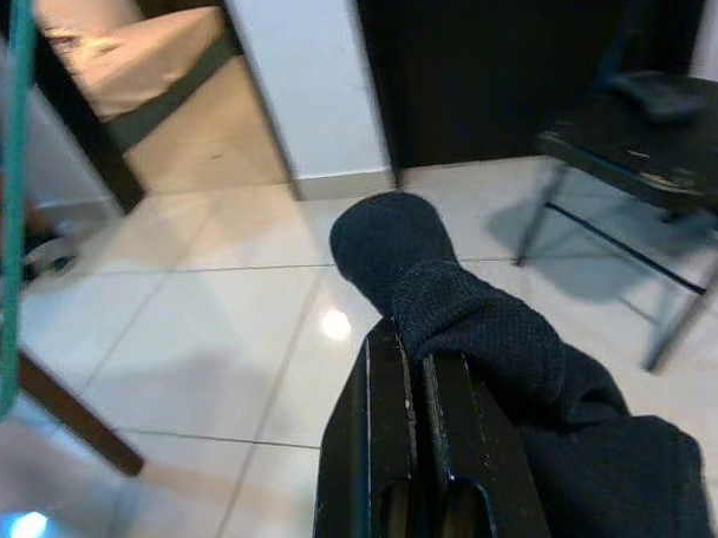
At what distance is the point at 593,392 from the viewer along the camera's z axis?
0.326 ft

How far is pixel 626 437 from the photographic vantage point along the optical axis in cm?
9.2

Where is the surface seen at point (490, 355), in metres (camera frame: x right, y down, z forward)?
(0.024, 0.016, 0.087)

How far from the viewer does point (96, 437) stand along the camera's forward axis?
948mm

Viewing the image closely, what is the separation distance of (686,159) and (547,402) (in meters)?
0.897

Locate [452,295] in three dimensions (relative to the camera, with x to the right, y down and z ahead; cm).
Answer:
(1.8, 0.5, 9.4)

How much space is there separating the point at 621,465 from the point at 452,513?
0.149ft

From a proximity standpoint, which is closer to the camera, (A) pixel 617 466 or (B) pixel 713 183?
(A) pixel 617 466

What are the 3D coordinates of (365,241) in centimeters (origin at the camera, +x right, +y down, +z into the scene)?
(0.2, -0.7, 12.5)

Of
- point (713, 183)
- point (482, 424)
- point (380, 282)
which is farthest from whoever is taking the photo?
point (713, 183)

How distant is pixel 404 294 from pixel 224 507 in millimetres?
964

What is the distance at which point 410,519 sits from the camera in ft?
0.210

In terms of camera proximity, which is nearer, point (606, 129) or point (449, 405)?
point (449, 405)

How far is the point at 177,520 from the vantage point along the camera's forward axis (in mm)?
914

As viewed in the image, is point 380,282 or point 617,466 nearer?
point 617,466

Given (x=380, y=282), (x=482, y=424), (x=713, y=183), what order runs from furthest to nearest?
(x=713, y=183)
(x=380, y=282)
(x=482, y=424)

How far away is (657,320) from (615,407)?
3.500 feet

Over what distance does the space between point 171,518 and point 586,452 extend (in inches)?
39.93

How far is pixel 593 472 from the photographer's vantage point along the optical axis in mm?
94

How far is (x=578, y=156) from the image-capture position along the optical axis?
86.7 centimetres

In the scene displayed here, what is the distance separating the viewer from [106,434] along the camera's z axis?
965 millimetres

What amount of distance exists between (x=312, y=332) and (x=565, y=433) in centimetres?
111.3

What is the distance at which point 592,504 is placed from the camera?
0.303 ft
